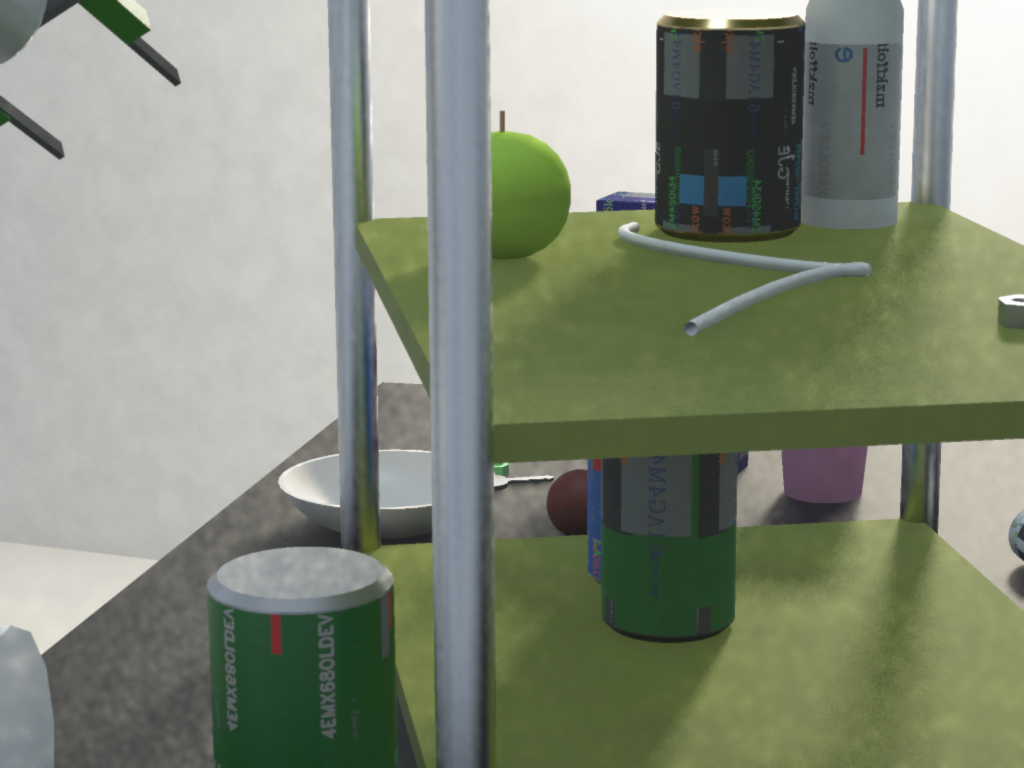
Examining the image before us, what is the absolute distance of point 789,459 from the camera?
4.577ft

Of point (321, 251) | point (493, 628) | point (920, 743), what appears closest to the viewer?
point (493, 628)

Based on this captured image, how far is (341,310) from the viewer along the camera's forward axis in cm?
122.6

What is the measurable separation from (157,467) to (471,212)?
3308mm

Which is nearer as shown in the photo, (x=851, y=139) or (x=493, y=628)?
(x=493, y=628)

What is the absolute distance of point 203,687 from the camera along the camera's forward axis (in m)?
1.099

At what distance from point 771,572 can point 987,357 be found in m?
0.342

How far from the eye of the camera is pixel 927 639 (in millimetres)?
1116

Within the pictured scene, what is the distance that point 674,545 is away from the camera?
109.7 cm

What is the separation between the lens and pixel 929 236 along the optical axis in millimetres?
1160

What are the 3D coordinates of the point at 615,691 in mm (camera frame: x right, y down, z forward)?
(47, 140, 1051)

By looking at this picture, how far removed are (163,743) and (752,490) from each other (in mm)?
500

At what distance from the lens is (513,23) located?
3.599 m

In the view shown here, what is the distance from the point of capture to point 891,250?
1123mm

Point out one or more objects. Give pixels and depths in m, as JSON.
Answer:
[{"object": "can", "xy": [669, 545], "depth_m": 1.097}]

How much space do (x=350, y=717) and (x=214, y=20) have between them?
3007 mm

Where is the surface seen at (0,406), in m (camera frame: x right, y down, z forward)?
(-0.910, 0.040, 4.109)

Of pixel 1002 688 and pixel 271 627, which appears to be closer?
pixel 271 627
